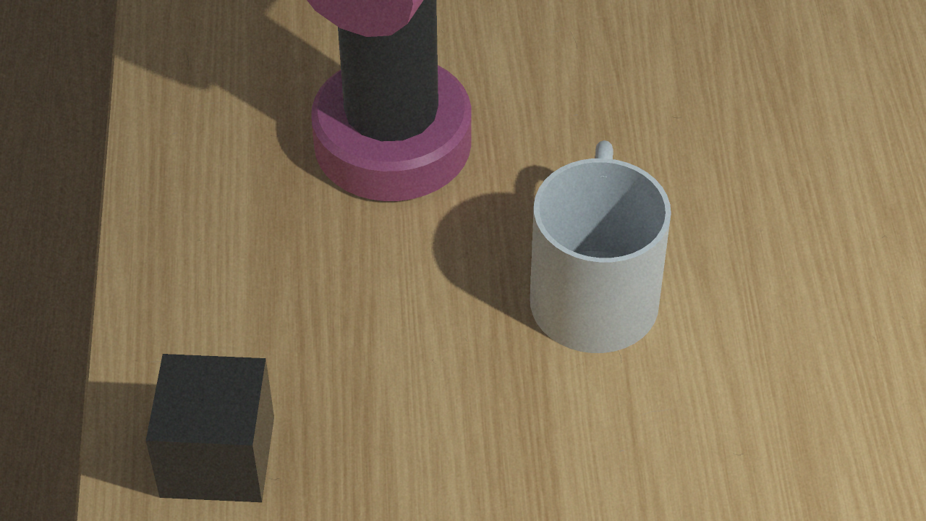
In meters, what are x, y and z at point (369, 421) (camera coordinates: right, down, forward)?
(-0.052, 0.089, 1.026)

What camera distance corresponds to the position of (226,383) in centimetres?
97.4

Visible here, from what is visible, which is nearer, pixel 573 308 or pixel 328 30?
pixel 573 308

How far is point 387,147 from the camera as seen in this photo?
3.632ft

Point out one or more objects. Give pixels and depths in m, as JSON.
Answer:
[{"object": "mug", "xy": [598, 226], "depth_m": 1.079}]

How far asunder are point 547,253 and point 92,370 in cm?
26.6

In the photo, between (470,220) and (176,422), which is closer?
(176,422)

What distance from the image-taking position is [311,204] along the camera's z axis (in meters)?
1.125

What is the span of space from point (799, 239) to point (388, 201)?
24.7cm

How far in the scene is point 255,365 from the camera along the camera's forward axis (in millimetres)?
982

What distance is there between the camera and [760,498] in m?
0.994

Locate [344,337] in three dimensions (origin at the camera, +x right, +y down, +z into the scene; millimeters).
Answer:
(-68, 44, 1062)

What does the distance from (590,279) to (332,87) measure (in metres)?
0.232

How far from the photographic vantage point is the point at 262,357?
3.456 feet

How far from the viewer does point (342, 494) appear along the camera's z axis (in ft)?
3.267

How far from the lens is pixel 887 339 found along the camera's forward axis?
1.060 meters

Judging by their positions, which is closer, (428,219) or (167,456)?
(167,456)

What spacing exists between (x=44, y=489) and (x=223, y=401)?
0.976 meters
